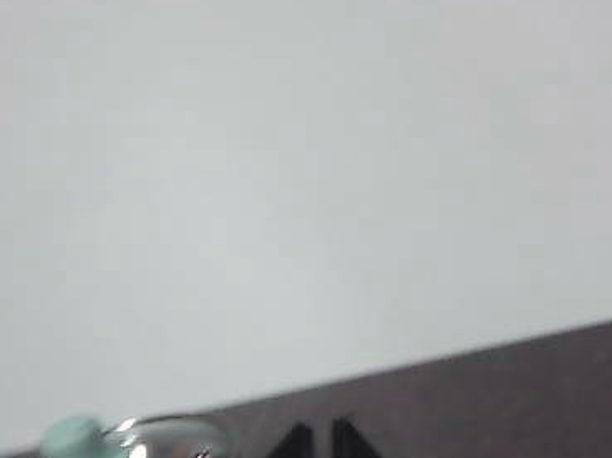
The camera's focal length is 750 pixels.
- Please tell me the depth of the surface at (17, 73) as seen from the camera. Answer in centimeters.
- The z-distance from the camera to the surface at (17, 73) is 79.2 centimeters.
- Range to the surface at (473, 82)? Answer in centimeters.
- Measured from the camera, the surface at (473, 82) is 71.0 centimeters away.
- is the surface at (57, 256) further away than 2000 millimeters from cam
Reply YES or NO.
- NO.
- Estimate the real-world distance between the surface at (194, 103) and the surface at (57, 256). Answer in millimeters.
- The segment joining the surface at (194, 103) and the surface at (57, 256) has a length of 235 millimeters.
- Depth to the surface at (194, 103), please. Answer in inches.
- From the viewpoint of this photo, the surface at (194, 103) is 30.1 inches away.
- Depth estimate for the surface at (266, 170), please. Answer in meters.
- From the viewpoint of this photo, the surface at (266, 170) is 0.766 meters away.
